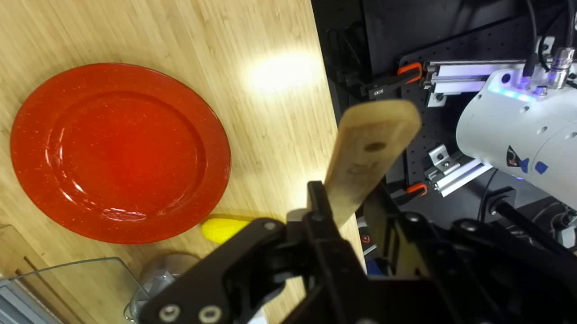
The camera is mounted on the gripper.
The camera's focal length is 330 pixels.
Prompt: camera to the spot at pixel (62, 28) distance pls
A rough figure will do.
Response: 36 cm.

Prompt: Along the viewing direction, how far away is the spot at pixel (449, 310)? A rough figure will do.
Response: 8 cm.

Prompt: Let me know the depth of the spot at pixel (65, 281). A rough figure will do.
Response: 51 cm.

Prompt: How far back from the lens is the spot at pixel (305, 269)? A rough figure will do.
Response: 12 cm.

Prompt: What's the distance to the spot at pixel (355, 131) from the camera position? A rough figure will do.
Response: 12 cm.

